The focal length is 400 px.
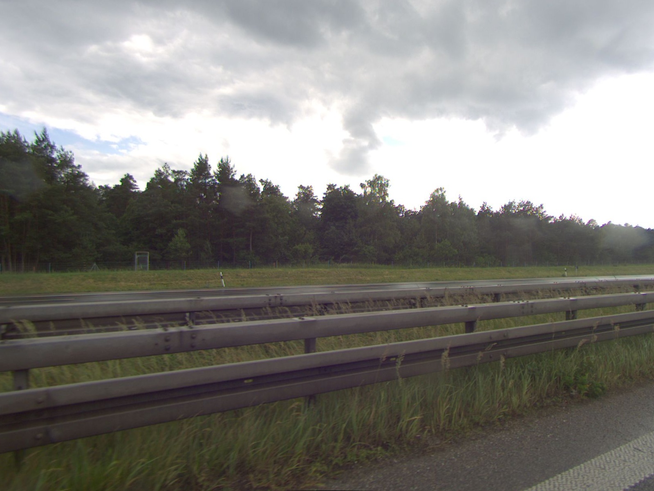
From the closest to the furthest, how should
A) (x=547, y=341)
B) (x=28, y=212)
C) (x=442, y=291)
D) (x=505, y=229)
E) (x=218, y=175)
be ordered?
(x=547, y=341) < (x=442, y=291) < (x=28, y=212) < (x=218, y=175) < (x=505, y=229)

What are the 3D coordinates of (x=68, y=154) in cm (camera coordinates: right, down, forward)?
(-2926, -992, 4594)

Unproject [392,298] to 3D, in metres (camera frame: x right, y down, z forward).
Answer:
(1.18, 0.92, 7.20)

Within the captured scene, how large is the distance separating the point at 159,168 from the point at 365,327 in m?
52.7

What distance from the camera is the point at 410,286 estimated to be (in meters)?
7.00

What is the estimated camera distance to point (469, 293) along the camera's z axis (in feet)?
22.6

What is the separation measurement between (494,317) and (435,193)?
67.6 meters

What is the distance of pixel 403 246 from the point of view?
62513 millimetres

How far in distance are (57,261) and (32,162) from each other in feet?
37.5

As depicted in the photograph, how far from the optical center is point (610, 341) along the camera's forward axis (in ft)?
17.1

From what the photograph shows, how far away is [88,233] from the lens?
1718 inches

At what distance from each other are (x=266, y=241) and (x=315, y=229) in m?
19.3

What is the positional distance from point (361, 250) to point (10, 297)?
56025 millimetres

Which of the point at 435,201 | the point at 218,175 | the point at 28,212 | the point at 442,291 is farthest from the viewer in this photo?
the point at 435,201

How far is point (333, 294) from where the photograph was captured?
20.3 feet

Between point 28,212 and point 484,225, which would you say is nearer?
point 28,212

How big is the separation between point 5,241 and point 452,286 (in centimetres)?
4490

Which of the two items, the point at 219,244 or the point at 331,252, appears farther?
the point at 331,252

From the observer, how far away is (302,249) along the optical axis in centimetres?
5412

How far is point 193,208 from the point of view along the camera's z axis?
4785 centimetres

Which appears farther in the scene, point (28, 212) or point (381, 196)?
point (381, 196)

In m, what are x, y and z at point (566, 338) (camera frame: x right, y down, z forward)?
(2.88, 1.07, 4.80)

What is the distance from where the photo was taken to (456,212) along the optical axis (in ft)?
233
